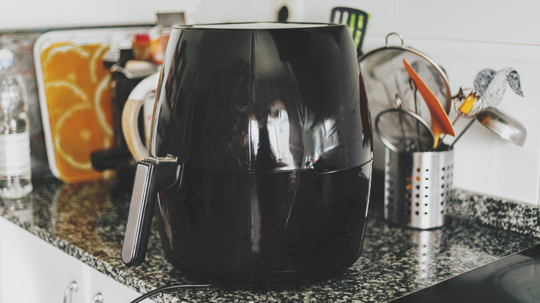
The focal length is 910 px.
### The perforated utensil holder at column 417, row 187: more than 1.9 m from the lens or not?
1. Yes 2. No
2

### The wire strainer at column 403, row 129: more than 3 m from the lens or not?
1. No 2. Yes
1

### The cutting board with orange print at column 77, row 97: more than 3 m from the lens or not?
1. Yes 2. No
2

### The orange handled utensil at column 433, row 106: more than 0.87 m from the lens or not?
1. Yes 2. No
1

### The surface at column 389, row 10: more than 0.8 m from the lens or not?
1. No 2. Yes
2

### The surface at column 76, row 128: more than 0.7 m from the lens or not?
1. No 2. Yes
2

